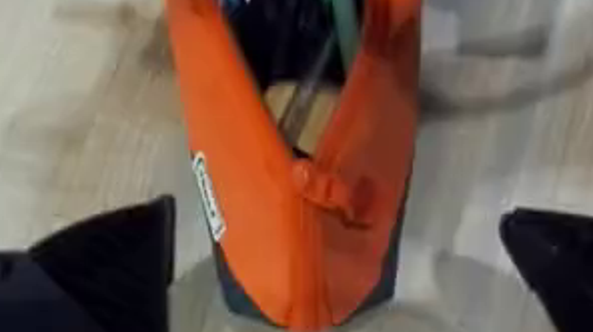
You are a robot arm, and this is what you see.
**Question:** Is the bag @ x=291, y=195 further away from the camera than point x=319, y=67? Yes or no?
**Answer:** No

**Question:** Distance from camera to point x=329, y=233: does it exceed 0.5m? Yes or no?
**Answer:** No

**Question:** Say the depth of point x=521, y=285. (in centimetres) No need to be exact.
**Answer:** 35cm

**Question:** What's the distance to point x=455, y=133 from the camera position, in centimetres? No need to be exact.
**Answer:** 37cm

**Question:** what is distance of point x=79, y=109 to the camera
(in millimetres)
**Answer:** 376mm

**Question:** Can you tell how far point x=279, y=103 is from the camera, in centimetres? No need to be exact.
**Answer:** 33cm

